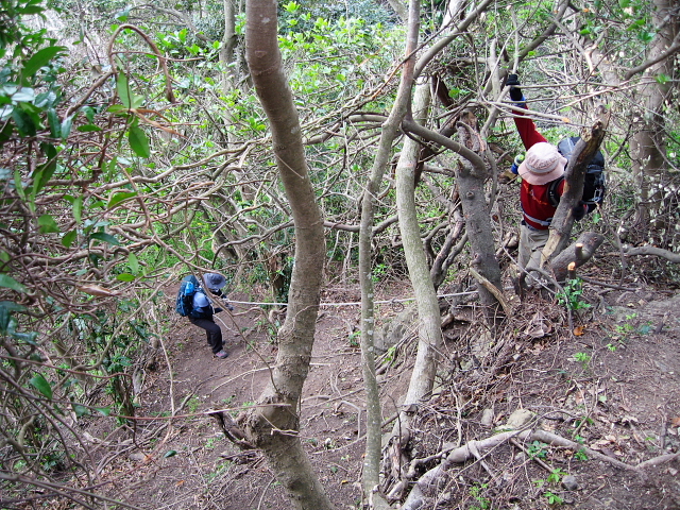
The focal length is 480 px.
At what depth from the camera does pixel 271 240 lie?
7840 millimetres

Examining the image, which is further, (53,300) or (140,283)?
(140,283)

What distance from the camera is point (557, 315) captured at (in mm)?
4051

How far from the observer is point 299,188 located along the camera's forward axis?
250 centimetres

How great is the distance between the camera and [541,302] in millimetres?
4191

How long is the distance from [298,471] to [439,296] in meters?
2.94

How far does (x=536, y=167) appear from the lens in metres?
4.09

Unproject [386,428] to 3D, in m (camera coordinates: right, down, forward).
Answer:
(0.46, 1.74, 4.80)

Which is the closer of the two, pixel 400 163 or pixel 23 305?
pixel 23 305

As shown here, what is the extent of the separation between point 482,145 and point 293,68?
2.73 metres

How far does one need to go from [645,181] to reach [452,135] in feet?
6.46

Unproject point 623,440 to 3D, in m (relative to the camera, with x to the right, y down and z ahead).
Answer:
(1.80, 1.18, 3.05)

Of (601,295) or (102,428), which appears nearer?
(601,295)

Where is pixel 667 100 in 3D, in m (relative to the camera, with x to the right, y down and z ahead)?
(3.10, -1.46, 4.54)

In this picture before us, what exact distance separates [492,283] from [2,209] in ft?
12.8

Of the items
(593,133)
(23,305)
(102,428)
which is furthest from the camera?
(102,428)

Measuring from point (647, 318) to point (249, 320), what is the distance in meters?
6.53

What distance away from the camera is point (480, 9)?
3270 mm

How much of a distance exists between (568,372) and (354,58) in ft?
11.4

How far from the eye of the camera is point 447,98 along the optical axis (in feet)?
16.0

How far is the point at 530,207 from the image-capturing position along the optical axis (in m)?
4.57

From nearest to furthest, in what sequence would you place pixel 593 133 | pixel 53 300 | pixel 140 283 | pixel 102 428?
pixel 53 300 → pixel 140 283 → pixel 593 133 → pixel 102 428

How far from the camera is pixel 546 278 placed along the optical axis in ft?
13.5
